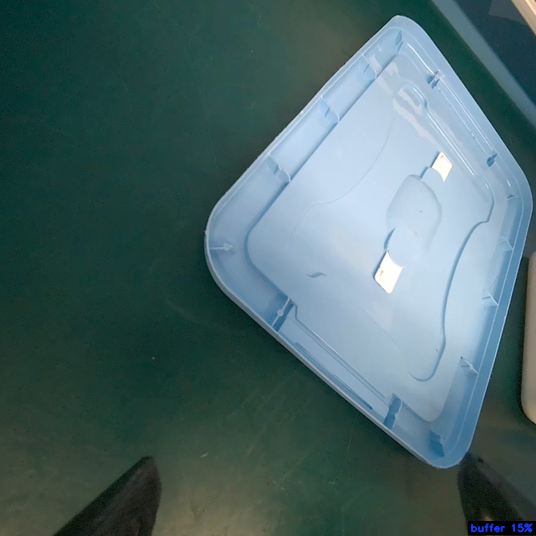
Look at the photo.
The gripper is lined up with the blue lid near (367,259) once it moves 4.8cm right and 0.7cm up.
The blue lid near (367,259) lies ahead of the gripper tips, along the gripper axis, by 15.0cm.
